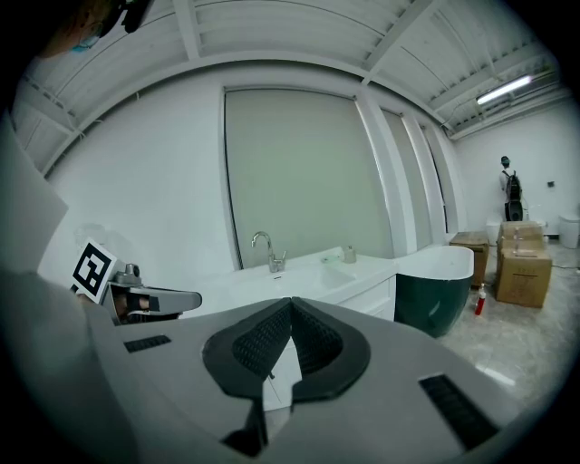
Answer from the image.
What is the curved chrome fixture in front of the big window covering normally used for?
It is a faucet, used for running water into a basin.

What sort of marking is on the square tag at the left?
It has a black-and-white blocky pattern, like a printed marker code.

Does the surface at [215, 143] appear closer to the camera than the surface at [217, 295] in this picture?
No.

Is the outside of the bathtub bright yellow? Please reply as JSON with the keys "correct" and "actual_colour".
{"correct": false, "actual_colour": "dark green"}

